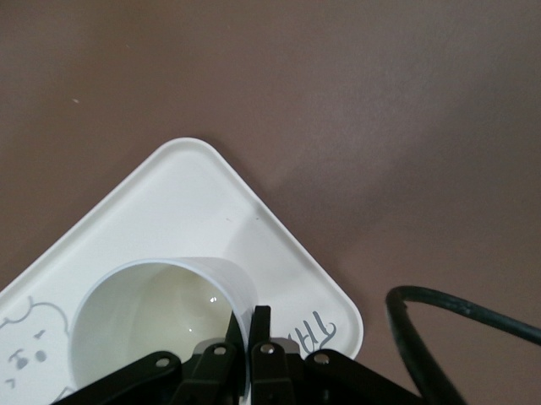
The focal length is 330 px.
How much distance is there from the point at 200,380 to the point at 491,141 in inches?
10.83

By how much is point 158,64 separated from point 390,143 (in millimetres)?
204

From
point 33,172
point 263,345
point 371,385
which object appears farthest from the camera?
point 33,172

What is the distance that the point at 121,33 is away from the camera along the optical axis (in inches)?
10.98

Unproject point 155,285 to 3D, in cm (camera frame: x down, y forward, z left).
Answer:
(5.5, 21.7, 7.8)

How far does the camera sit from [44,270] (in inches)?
10.56

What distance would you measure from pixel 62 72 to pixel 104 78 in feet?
0.126

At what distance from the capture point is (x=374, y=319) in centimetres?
25.7

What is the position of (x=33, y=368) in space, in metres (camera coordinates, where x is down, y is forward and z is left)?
(0.135, 0.267, 0.197)

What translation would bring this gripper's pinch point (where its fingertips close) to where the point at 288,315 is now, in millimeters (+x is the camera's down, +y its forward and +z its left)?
(29, 94, -24)

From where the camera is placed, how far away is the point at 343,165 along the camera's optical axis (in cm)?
26.4

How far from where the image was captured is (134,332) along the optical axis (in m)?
0.195

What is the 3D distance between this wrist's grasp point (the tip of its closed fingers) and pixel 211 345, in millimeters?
46

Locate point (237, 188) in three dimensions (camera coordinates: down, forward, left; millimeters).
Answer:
(-12, 264, 28)

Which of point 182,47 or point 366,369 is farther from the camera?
point 182,47

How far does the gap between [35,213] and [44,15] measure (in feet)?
0.566

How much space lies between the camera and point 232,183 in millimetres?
264

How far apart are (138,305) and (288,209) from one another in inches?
5.08

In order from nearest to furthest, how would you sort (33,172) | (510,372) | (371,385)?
(371,385) < (510,372) < (33,172)

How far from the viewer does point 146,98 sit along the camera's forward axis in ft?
0.901

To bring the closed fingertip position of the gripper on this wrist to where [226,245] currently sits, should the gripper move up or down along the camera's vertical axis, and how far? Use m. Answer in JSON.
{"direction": "up", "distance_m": 0.027}

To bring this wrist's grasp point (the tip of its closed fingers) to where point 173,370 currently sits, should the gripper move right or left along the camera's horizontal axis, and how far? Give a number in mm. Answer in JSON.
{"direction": "left", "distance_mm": 22}

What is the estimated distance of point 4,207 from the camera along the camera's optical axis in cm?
27.6

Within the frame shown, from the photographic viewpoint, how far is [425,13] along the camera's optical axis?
0.876 feet

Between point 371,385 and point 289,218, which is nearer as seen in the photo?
point 371,385

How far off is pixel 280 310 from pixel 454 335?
137 millimetres
